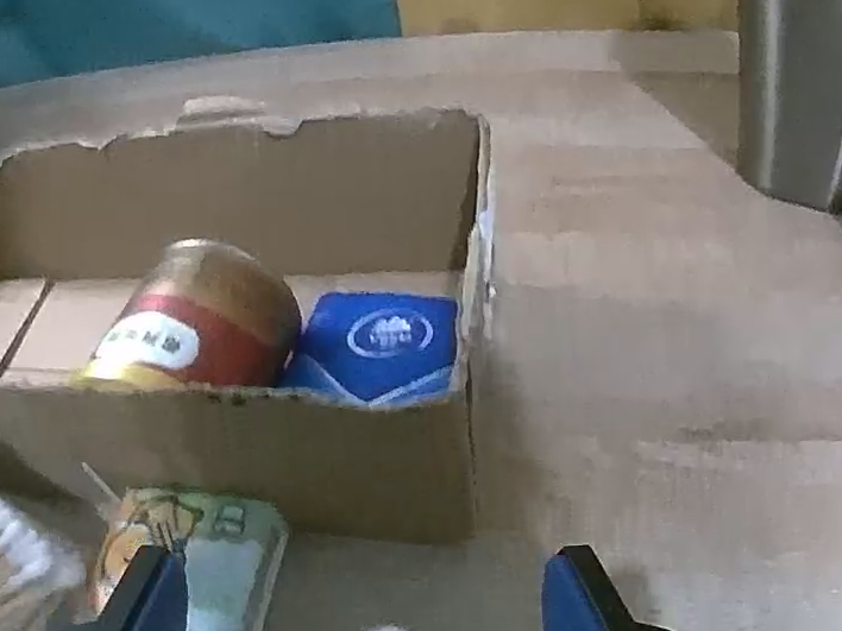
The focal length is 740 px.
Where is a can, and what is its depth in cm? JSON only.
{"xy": [196, 320], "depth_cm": 20.2}
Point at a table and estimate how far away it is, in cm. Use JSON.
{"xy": [791, 563], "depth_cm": 17.5}
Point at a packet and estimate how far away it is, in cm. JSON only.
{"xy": [381, 338], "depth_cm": 22.7}
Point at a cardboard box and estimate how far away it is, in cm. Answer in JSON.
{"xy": [184, 445], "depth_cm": 18.2}
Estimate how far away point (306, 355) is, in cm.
22.6
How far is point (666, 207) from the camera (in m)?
0.293
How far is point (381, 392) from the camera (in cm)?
21.3
